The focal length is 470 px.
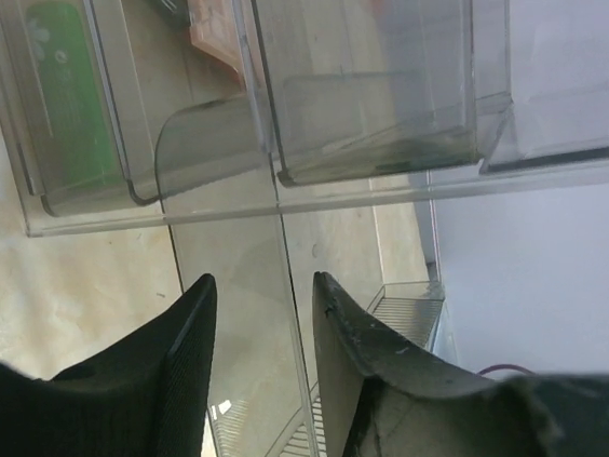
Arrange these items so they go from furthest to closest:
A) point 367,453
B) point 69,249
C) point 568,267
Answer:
1. point 568,267
2. point 69,249
3. point 367,453

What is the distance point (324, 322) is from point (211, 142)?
0.065 meters

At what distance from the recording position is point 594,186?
706mm

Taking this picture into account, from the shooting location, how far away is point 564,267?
0.773 metres

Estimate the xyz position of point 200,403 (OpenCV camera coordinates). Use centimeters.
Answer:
(-2.4, 4.0, 10.6)

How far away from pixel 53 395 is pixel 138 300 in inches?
7.50

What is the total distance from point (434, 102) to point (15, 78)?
0.508 feet

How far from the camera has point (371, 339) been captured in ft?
0.305

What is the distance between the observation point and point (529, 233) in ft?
2.523

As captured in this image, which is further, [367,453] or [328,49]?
[328,49]

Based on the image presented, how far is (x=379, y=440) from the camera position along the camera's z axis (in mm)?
64

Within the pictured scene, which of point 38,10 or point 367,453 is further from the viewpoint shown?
point 38,10

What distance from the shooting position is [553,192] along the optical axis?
729 millimetres

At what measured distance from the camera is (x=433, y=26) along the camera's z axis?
0.104 m

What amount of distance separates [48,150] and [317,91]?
119mm

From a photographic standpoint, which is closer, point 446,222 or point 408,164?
point 408,164

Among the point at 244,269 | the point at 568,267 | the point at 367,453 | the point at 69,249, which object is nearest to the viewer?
the point at 367,453

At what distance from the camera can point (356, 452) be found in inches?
3.06

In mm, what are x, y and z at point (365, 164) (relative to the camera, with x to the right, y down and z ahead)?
(15, -17, 123)

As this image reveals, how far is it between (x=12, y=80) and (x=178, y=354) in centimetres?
14.7

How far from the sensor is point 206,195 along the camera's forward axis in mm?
150

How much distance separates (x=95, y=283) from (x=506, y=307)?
0.787 m

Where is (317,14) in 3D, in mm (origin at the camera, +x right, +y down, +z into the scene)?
(3, -51, 111)
